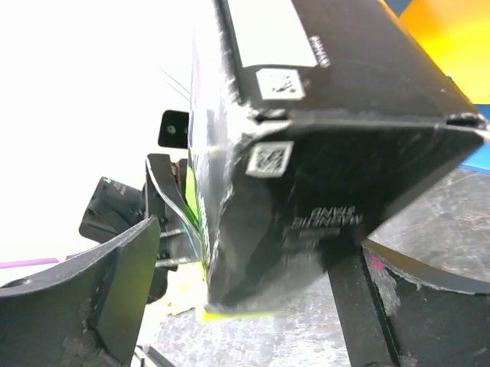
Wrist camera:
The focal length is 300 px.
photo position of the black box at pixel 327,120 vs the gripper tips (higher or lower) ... higher
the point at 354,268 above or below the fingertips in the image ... below
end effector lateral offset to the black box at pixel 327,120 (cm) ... 1.8 to the right
